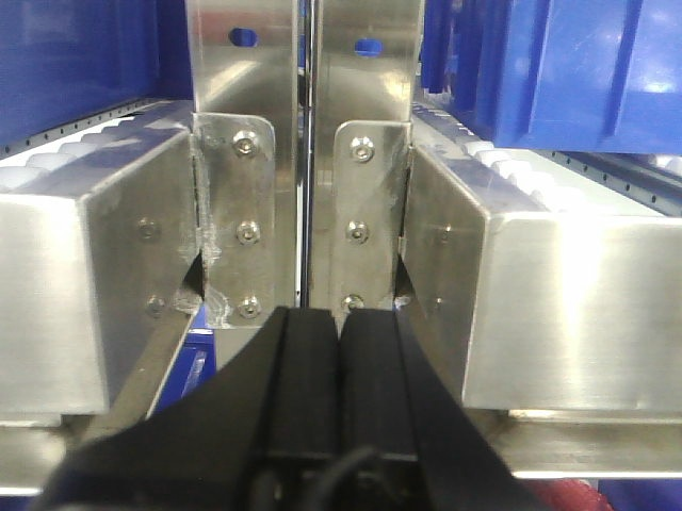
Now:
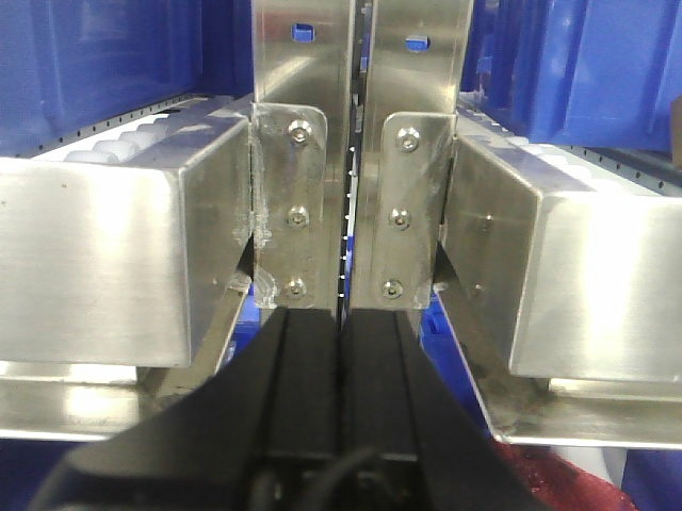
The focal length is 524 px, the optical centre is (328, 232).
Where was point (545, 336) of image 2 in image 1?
[498, 366]
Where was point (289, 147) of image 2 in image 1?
[235, 159]
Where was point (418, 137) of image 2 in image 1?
[372, 147]
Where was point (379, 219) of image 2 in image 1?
[336, 233]
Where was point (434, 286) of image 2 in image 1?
[396, 301]
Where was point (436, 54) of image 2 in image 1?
[387, 59]
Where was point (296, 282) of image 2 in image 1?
[250, 301]
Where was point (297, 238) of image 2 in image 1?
[249, 255]
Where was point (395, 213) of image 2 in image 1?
[352, 226]
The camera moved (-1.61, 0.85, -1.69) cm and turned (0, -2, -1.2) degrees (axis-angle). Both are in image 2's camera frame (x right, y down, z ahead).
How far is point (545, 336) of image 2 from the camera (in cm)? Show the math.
In image 1: (498, 366)
Lens distortion: small
Corrected for the turn = (498, 366) rotated by (0, 2, 1.2) degrees = (516, 371)
Shift in y = 371 − 336 = 35 px
Pixels from centre = 371 − 232 = 139 px
Depth = (focal length × move down − pixels from centre × move ahead) ÷ shift = (524 × 0.85 − 139 × (-1.69)) ÷ 35 = (445.4 − (-234.91)) ÷ 35 = 680.31 ÷ 35 = 19.4 cm
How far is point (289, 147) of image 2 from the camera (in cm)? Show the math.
In image 1: (235, 159)
Lens distortion: small
Corrected for the turn = (235, 159) rotated by (0, 2, 1.2) degrees = (255, 158)
Shift in x = 255 − 289 = -34 px
Pixels from centre = 255 − 328 = -73 px
Depth = (focal length × move right − pixels from centre × move ahead) ÷ shift = (524 × (-1.61) − (-73) × (-1.69)) ÷ (-34) = (-843.64 − 123.37) ÷ (-34) = -967.01 ÷ (-34) = 28.4 cm
